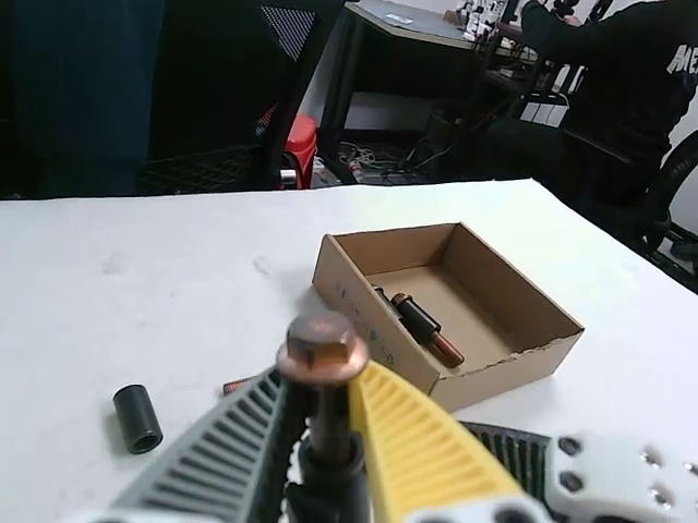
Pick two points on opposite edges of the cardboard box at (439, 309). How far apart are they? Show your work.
True size ~ 17.4 cm
Edge pixels: (353, 234), (525, 383)
Size in the image = sqrt((525 - 353)**2 + (383 - 234)**2) = 228 px
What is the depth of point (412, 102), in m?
2.573
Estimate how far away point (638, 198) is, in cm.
159.3
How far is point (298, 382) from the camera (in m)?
0.112
